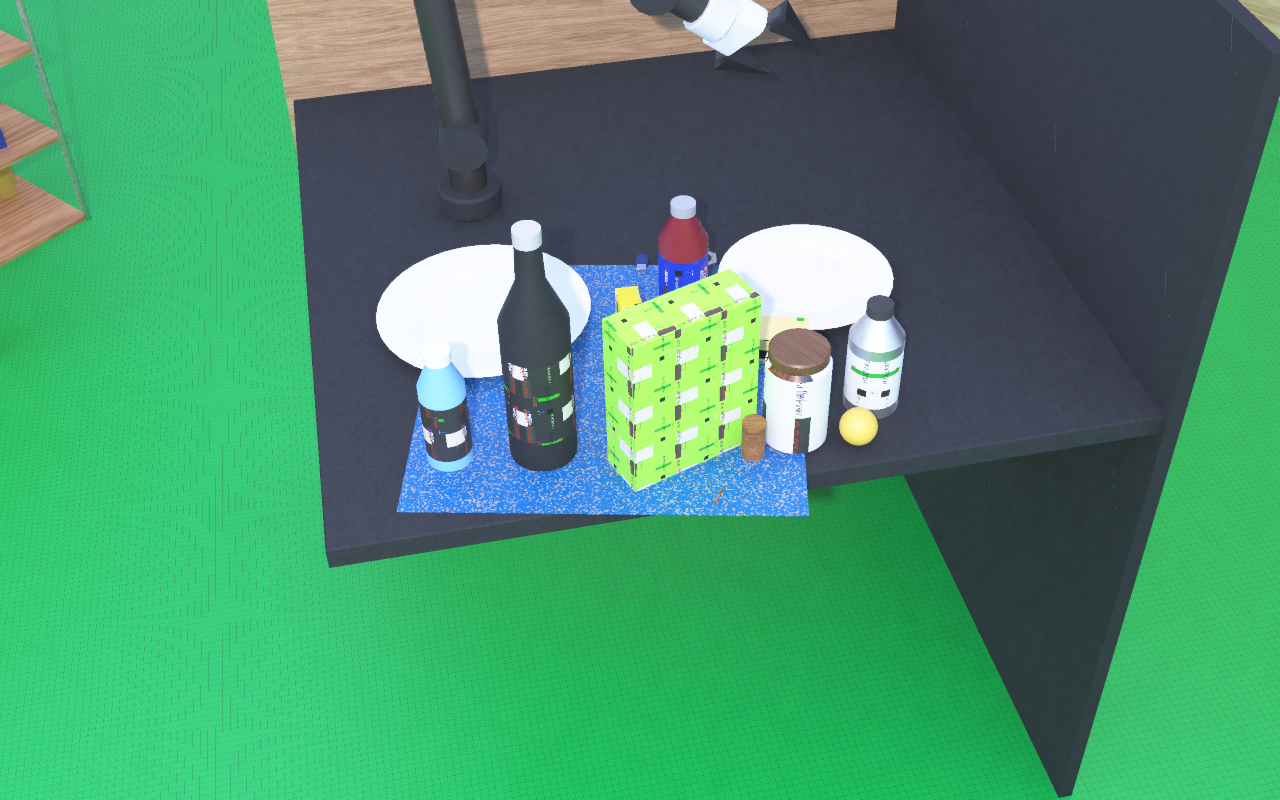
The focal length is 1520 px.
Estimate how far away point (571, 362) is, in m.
1.623
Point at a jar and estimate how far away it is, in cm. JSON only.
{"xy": [797, 390], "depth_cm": 163.0}
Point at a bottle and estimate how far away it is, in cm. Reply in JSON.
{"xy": [682, 247], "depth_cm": 179.3}
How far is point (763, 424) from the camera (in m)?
1.668
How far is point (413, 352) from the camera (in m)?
1.826
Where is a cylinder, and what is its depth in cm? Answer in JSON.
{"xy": [753, 437], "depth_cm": 166.8}
